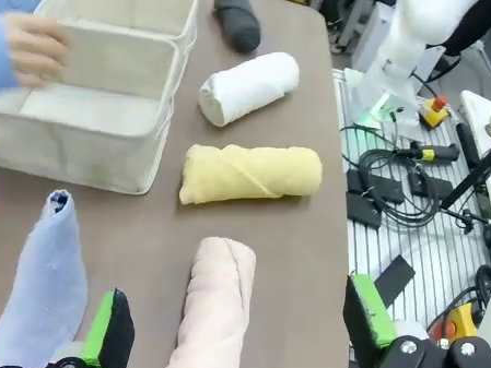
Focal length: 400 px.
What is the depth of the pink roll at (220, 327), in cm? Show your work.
True span ≈ 7.7 cm
Opposite edges: (182, 321), (245, 332)
Span in pixels = √((245 − 182)² + (332 − 321)²) = 64 px
Distance from the camera = focal length × true span / span in pixels = 400 × 7.7 / 64 = 48.1 cm
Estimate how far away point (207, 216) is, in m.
0.61
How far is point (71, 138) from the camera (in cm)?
51.3
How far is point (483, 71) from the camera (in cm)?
290.1
